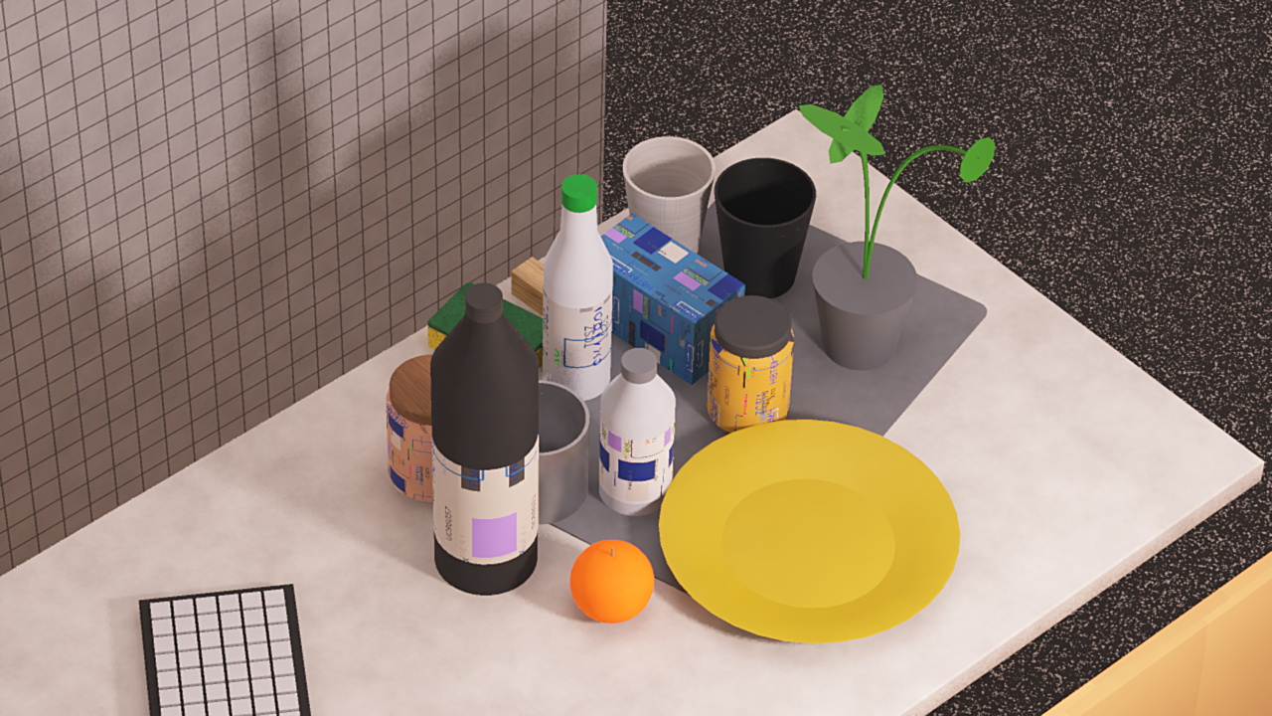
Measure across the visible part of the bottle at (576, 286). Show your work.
True size ~ 5.8 cm
Endpoints: (544, 286), (612, 288)
Size in pixels = sqrt((612 - 544)**2 + (288 - 286)**2) = 68 px
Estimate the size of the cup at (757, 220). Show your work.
True size ~ 11.6 cm
Endpoints: (742, 283), (773, 158)
Size in pixels = sqrt((773 - 742)**2 + (283 - 158)**2) = 129 px
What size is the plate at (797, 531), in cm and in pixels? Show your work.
True size ~ 25.5 cm
Endpoints: (660, 531), (959, 531)
Size in pixels = 959 - 660 = 299 px
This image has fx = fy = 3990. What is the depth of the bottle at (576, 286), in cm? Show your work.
Distance = focal length * true size / size in pixels = 3990 * 5.8 / 68 = 340.3 cm
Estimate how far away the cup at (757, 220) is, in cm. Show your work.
Distance = focal length * true size / size in pixels = 3990 * 11.6 / 129 = 358.8 cm
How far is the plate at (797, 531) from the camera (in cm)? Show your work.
Distance = focal length * true size / size in pixels = 3990 * 25.5 / 299 = 340.3 cm
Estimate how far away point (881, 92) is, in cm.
347.0
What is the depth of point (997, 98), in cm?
504.4
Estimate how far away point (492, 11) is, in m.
3.885
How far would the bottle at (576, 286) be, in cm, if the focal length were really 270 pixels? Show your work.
Distance = focal length * true size / size in pixels = 270 * 5.8 / 68 = 23.0 cm
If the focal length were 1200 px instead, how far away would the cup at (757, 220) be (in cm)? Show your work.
Distance = focal length * true size / size in pixels = 1200 * 11.6 / 129 = 107.9 cm
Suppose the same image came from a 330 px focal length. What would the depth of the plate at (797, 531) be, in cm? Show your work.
Distance = focal length * true size / size in pixels = 330 * 25.5 / 299 = 28.1 cm
